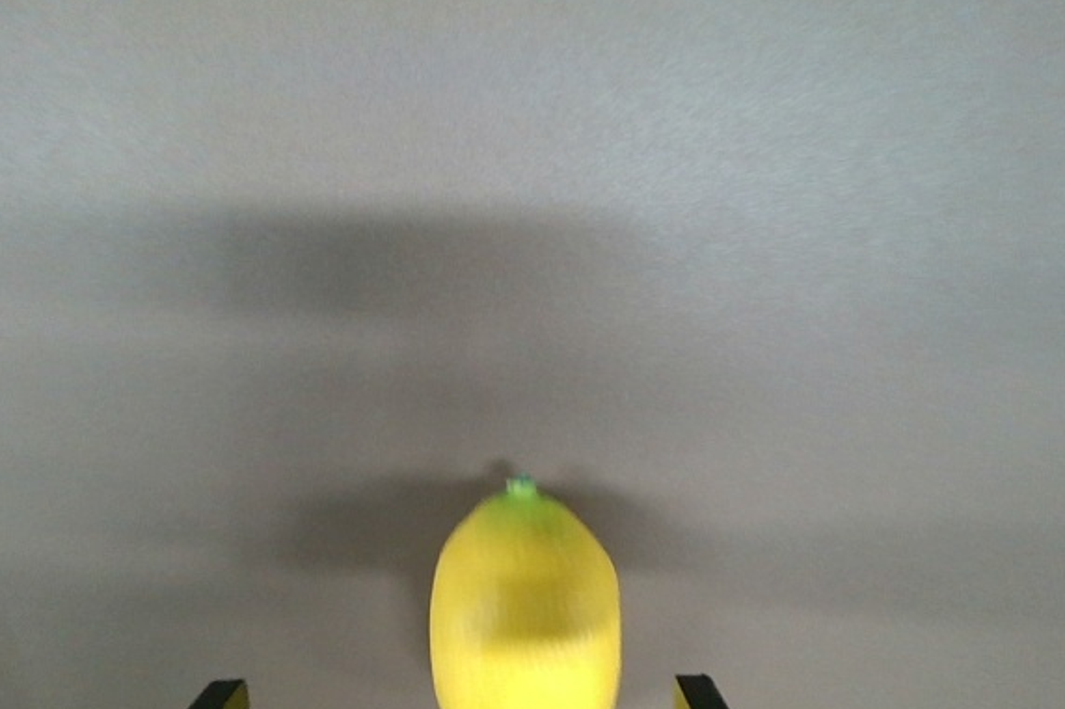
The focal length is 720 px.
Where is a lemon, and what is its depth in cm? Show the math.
Location: (525, 624)
Endpoints: (431, 621), (620, 621)
Size in pixels = 620 - 431 = 189 px
True size: about 5.5 cm
Depth = focal length * true size / size in pixels = 720 * 5.5 / 189 = 21.0 cm
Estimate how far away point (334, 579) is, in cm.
25.9
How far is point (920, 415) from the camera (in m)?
0.23
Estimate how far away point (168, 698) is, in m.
0.28
